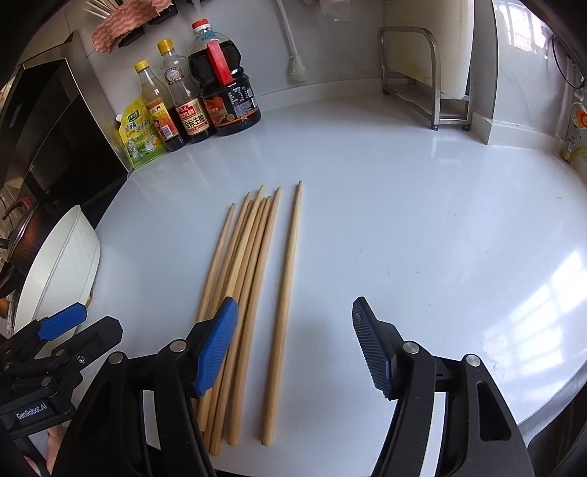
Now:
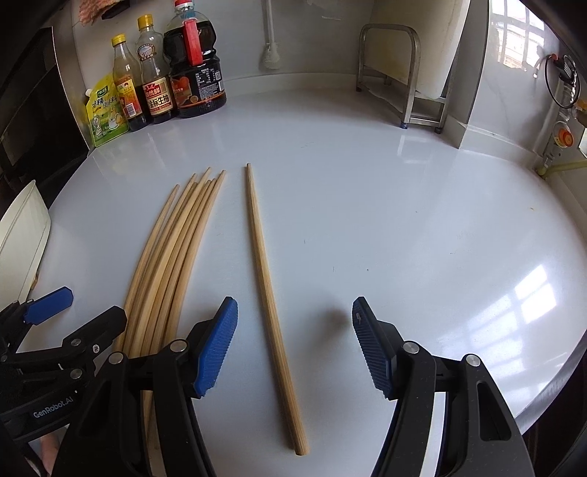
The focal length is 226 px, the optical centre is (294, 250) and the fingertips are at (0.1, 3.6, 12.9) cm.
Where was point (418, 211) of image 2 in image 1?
[455, 212]
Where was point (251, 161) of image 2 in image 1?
[301, 178]
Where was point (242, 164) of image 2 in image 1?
[294, 182]
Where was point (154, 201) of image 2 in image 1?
[211, 220]
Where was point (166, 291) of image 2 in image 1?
[239, 302]
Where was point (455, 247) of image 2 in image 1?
[490, 244]
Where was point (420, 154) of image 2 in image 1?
[451, 154]
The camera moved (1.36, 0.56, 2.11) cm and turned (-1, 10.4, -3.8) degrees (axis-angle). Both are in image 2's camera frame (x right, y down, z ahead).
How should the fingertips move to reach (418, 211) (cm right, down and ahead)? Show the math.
Match in image 1: (455, 212)
Lens distortion: too large to triangulate
Estimated depth ≈ 17.4 cm
Right of the camera ≈ 10.8 cm
Down from the camera ≈ -3.4 cm
From the fingertips = (right, down, depth) - fingertips = (10.8, -3.4, 17.4) - (0.1, 3.6, 12.9) = (10.7, -7.0, 4.5) cm
Between the fingers? no
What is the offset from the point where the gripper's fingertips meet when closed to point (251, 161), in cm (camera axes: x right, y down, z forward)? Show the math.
Match in image 1: (301, 178)
Lens distortion: too large to triangulate
Estimated depth ≈ 22.3 cm
Right of the camera ≈ -4.6 cm
Down from the camera ≈ -9.5 cm
From the fingertips = (right, down, depth) - fingertips = (-4.6, -9.5, 22.3) - (0.1, 3.6, 12.9) = (-4.7, -13.1, 9.4) cm
Between the fingers? no
